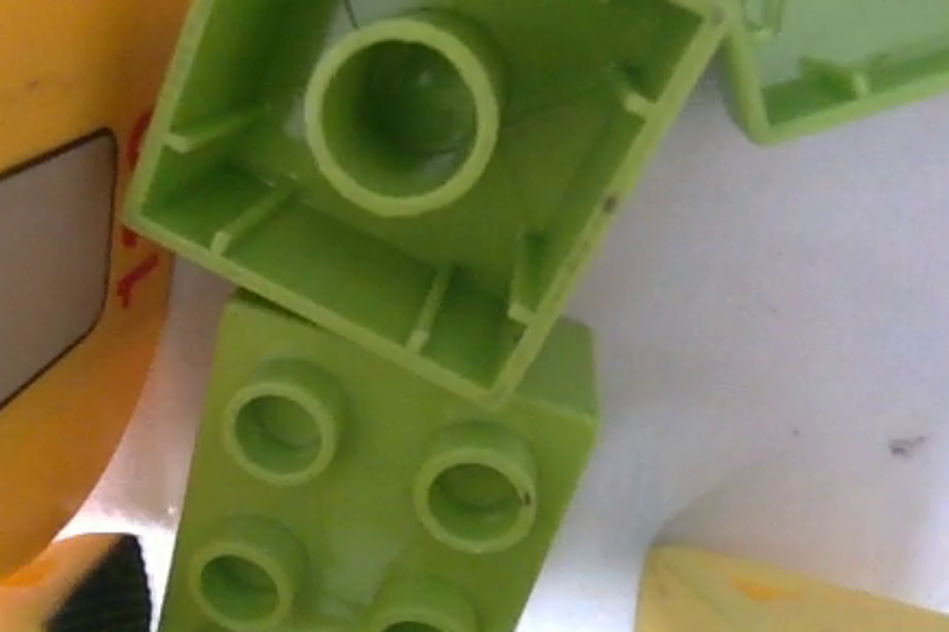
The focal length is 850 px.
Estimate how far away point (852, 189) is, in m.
0.074
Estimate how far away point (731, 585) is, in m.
0.078
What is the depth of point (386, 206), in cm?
6.1
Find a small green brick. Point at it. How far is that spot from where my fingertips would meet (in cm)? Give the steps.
Where the fingertips would meet: at (393, 579), depth ≈ 9.4 cm
Small green brick: at (373, 518), depth ≈ 7.7 cm
Forward = object depth - fingertip depth = 7.7 - 9.4 = -1.7 cm
Right of the fingertips ≈ -0.2 cm
Down from the fingertips ≈ -1.2 cm
Total distance = sqrt(forward^2 + right^2 + down^2) = sqrt((-1.7)^2 + (-0.2)^2 + (-1.2)^2) = 2.1 cm
